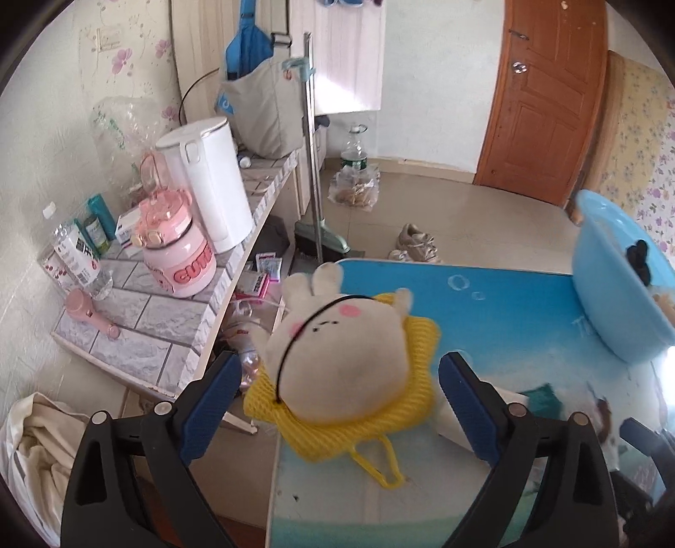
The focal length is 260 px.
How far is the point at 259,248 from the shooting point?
89.5cm

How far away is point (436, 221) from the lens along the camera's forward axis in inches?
47.64

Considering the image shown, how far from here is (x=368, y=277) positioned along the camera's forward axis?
0.233m

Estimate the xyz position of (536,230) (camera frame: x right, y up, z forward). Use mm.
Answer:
(1202, 314, 1218)

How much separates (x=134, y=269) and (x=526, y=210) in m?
1.958

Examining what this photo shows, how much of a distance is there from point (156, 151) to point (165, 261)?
16.0 centimetres

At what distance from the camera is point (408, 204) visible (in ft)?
4.238

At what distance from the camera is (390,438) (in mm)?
140

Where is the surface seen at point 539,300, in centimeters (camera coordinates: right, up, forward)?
(20.7, -1.9, 20.9)

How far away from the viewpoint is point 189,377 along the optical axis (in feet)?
0.980

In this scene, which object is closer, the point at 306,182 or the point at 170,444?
the point at 170,444

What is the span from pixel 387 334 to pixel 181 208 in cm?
31.7

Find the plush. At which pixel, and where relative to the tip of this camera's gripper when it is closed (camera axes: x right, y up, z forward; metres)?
[341,357], offset (0.002, 0.000, -0.016)

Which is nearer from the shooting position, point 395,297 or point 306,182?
point 395,297

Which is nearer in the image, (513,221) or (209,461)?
(209,461)

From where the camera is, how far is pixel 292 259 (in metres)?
0.934

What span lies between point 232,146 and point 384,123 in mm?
1250

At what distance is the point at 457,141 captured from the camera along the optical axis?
4.286 feet
